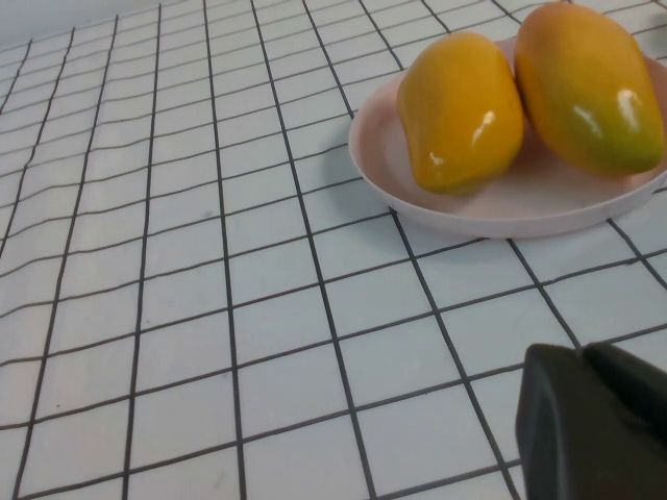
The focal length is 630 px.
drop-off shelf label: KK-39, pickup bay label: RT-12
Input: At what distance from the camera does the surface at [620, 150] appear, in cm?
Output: 29.2 cm.
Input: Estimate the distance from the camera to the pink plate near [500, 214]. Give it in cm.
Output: 32.9 cm.
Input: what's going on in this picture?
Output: two yellow-orange mangoes sit on a pink plate on a white surface with a black grid, with part of a dark gripper at the bottom right.
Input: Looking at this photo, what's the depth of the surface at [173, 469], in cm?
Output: 26.0 cm.
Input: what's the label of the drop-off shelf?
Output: the drop-off shelf label is KK-39.
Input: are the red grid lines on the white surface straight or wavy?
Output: the grid lines are actually black, not red, and some of them look a bit wavy.
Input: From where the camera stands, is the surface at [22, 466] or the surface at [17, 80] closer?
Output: The surface at [22, 466].
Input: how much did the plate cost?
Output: i can't tell what the plate cost from a photo.
